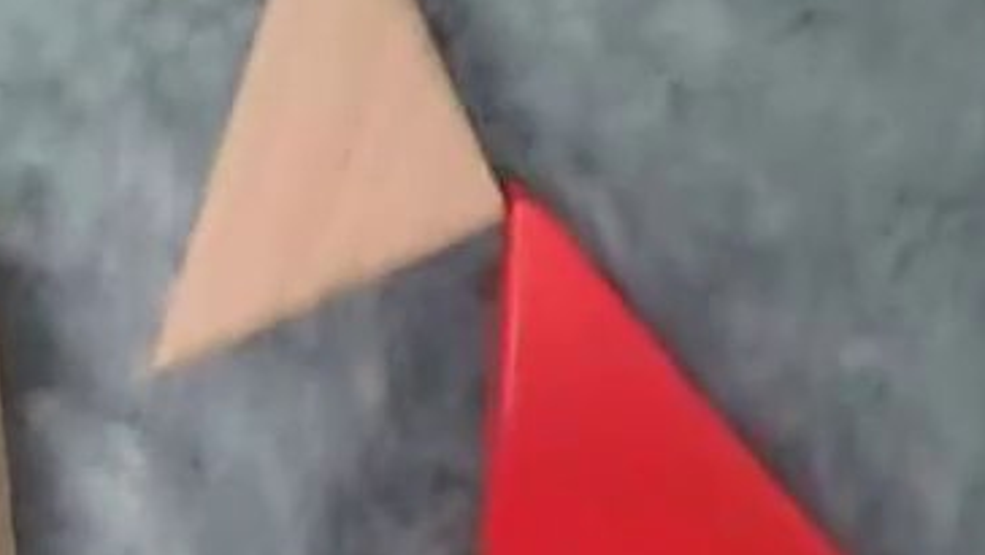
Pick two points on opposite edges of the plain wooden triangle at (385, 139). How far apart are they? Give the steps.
Physical span ≈ 2.4 cm
Opposite edges: (239, 92), (494, 174)
Span in pixels = √((494 - 239)² + (174 - 92)²) = 268 px
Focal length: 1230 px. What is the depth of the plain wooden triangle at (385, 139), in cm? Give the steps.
Depth = focal length · physical span / span in pixels = 1230 · 2.4 / 268 = 11.0 cm
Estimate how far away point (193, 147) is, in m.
0.114
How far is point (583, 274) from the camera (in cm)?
11.1
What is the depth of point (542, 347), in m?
0.112
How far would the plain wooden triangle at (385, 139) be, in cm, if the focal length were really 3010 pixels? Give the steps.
Depth = focal length · physical span / span in pixels = 3010 · 2.4 / 268 = 27.0 cm
